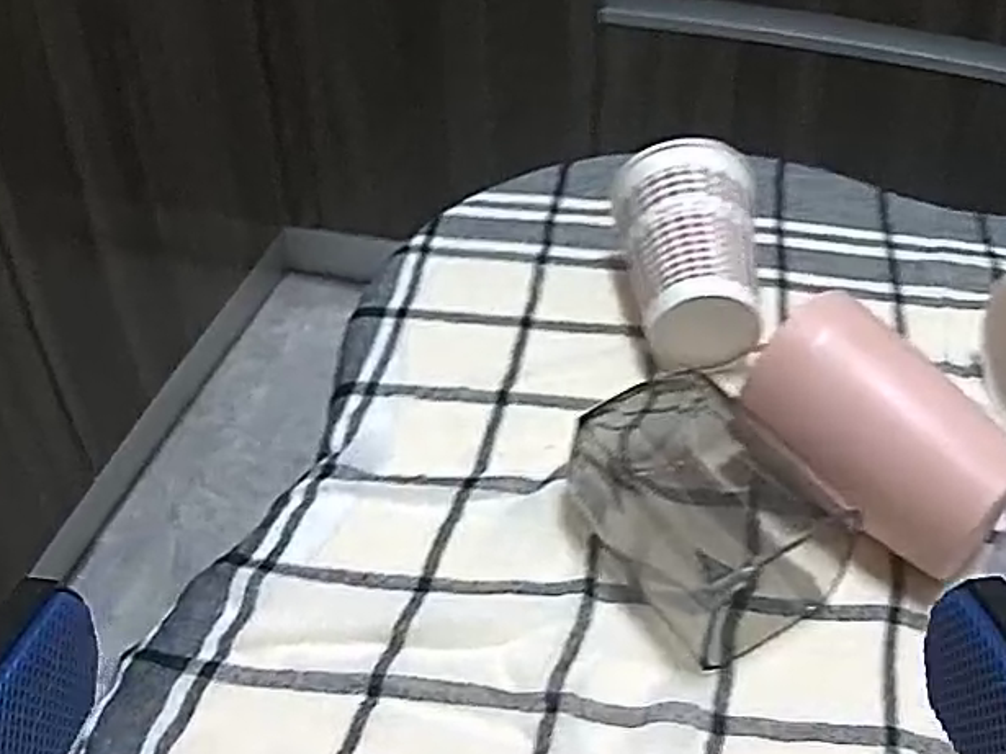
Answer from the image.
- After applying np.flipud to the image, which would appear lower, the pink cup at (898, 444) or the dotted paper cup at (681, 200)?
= the dotted paper cup
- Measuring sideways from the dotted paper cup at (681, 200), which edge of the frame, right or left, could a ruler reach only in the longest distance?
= left
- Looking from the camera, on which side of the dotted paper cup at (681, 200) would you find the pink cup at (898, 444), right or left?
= right
